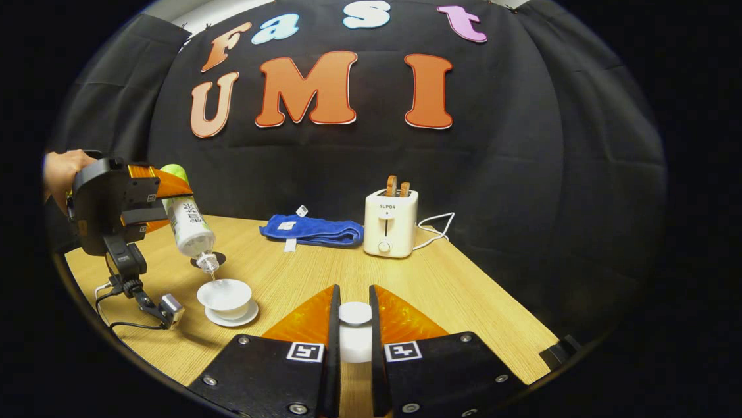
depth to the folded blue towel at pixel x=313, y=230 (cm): 63.0
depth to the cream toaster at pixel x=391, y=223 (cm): 47.4
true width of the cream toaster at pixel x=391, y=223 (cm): 12.4
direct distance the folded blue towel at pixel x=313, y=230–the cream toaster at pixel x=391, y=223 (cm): 26.5
